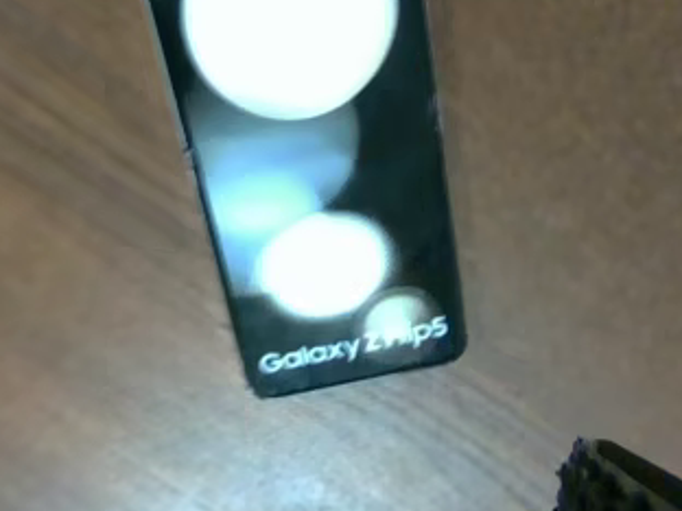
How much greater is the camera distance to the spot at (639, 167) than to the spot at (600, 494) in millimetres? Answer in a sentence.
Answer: The spot at (639, 167) is farther from the camera than the spot at (600, 494) by 130 mm.
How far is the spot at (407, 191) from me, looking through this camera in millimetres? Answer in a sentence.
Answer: By my estimate, the spot at (407, 191) is 211 mm from the camera.
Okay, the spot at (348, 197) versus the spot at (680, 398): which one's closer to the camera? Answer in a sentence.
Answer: Looking at the spot at (348, 197) and the spot at (680, 398), what sits nearer the lens is the spot at (348, 197).
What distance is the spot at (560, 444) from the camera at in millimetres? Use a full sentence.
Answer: The camera's distance to the spot at (560, 444) comes out to 265 mm.
